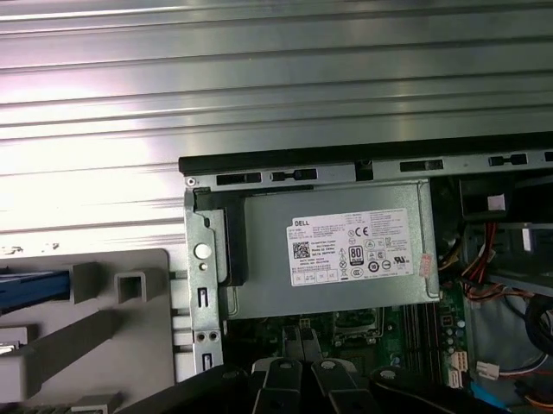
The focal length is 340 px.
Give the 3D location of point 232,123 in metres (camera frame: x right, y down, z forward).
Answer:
(-0.050, -0.098, 0.380)

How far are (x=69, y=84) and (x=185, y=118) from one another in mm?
136

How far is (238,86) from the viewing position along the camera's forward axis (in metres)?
0.382

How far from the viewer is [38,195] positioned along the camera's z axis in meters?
0.373

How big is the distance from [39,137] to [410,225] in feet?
1.294

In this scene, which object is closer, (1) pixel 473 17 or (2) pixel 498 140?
(2) pixel 498 140

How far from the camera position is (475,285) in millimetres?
316

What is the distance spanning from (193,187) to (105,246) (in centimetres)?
22.1

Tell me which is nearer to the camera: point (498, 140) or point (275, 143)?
point (498, 140)

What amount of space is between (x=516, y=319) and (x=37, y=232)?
53.3 cm

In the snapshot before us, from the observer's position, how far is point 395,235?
0.708ft

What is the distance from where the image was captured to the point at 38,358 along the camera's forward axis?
237mm

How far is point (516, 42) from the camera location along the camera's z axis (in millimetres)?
390

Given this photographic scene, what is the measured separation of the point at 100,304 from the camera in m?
0.362

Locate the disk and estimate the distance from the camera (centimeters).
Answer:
[35, 286], 28.3 centimeters

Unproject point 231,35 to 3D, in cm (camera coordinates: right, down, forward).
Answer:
(-5.1, -19.9, 38.4)

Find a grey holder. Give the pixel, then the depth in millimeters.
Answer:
[112,341], 360 millimeters

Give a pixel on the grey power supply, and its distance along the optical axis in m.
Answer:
(337, 249), 0.215 m

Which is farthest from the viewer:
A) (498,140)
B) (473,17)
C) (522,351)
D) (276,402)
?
(473,17)

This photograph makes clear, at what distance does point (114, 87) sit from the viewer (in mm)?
380
